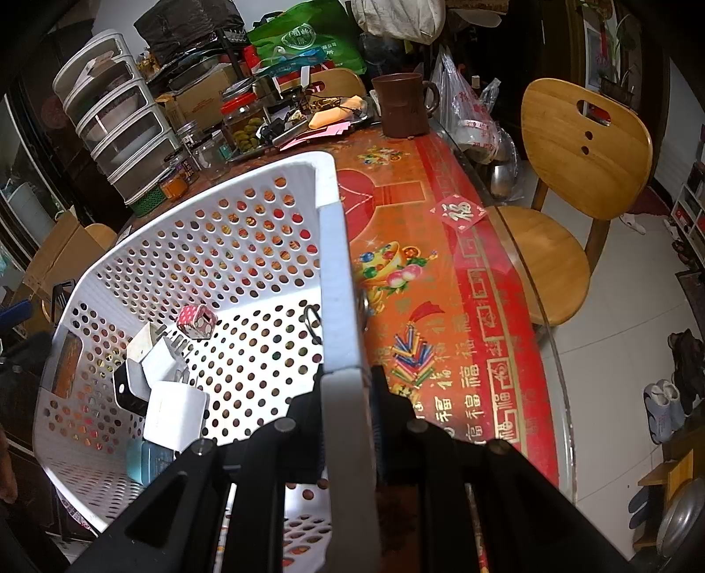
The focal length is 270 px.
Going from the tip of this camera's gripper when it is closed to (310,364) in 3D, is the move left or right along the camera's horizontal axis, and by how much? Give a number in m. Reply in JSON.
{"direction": "left", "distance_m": 0.031}

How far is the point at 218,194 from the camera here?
0.17 meters

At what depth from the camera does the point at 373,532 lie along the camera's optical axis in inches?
1.77

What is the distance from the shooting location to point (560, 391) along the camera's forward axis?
0.15 meters

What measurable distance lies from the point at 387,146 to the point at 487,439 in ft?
1.45

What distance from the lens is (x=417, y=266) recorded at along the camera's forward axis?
241mm

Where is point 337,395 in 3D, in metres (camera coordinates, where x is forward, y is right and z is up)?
(0.065, -0.003, -0.023)

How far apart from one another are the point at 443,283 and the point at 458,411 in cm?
10.9

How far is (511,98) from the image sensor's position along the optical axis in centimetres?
52.6

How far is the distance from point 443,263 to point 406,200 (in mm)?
111

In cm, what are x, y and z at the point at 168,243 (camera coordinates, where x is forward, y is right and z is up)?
(19.0, -15.5, 5.1)

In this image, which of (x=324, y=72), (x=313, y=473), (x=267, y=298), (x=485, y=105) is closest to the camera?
(x=313, y=473)

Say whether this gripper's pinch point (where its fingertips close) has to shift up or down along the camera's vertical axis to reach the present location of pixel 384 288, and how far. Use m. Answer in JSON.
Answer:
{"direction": "up", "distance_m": 0.050}

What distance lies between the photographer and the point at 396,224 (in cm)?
28.1

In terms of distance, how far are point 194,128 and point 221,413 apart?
676mm

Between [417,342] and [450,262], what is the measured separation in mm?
85

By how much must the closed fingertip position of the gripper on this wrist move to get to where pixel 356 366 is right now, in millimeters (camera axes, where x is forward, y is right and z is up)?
(-61, 1, 20)

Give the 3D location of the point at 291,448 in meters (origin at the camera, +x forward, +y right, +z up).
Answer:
(0.073, -0.018, -0.044)

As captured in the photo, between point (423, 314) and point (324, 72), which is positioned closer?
point (423, 314)

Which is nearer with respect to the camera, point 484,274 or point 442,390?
point 442,390

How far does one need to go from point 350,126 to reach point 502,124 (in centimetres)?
54.7

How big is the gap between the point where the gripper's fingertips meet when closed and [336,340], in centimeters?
6.3

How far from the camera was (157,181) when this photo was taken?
21.39 inches

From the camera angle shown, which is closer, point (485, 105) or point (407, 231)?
point (407, 231)

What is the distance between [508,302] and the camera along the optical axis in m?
0.20

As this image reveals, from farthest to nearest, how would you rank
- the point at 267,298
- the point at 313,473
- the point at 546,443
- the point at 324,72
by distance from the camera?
the point at 324,72
the point at 267,298
the point at 546,443
the point at 313,473

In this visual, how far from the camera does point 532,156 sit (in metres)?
0.57
